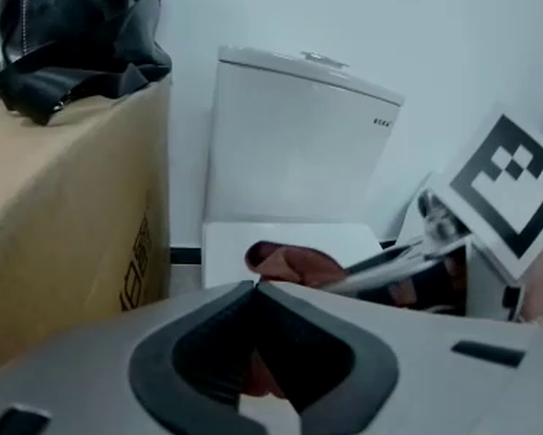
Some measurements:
the surface at (346, 94) range from camera: 12.5 inches
the surface at (114, 94) vs the surface at (190, 298) nearer: the surface at (190, 298)
distance from camera to the surface at (136, 177): 10.3 inches
